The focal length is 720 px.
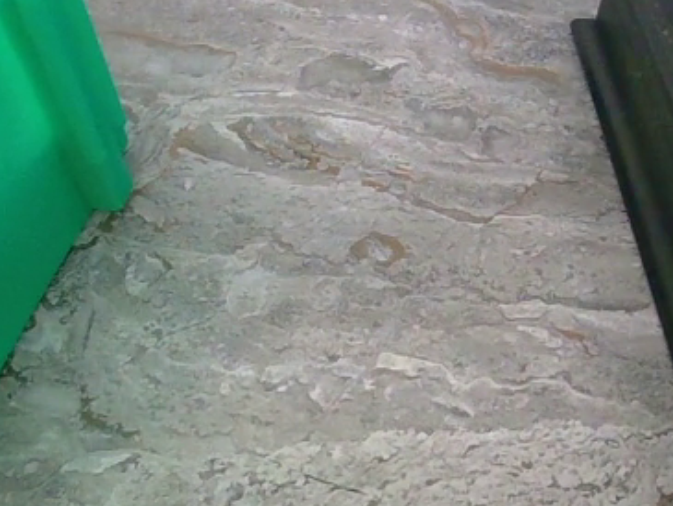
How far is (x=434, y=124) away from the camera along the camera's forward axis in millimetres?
229

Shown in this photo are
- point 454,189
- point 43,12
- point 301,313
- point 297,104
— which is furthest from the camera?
point 297,104

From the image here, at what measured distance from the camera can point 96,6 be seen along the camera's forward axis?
0.280 metres

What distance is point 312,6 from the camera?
27.4 centimetres

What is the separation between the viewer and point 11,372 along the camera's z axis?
18.1 centimetres

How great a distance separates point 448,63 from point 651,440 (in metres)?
0.145

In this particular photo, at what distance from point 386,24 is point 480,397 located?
15.3cm

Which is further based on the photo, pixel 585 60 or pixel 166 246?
pixel 585 60

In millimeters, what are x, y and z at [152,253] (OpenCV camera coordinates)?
(-49, 0, 202)

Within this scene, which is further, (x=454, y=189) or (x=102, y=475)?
(x=454, y=189)

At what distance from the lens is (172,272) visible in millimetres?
198

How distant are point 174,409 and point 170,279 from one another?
3.8 cm

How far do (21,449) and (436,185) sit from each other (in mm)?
127

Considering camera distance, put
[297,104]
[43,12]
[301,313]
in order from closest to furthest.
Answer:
[43,12]
[301,313]
[297,104]

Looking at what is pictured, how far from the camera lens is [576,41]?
25.0cm

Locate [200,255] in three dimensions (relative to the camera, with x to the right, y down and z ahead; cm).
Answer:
(-3.6, 0.1, 20.1)

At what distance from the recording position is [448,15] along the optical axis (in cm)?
26.6

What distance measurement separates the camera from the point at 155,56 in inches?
10.17

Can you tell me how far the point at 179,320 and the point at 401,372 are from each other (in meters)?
0.058

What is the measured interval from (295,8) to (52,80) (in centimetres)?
12.8

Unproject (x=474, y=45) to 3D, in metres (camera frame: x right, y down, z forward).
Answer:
(0.049, -0.073, 0.254)

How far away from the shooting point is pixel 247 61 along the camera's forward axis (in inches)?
9.99

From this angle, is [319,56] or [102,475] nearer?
[102,475]
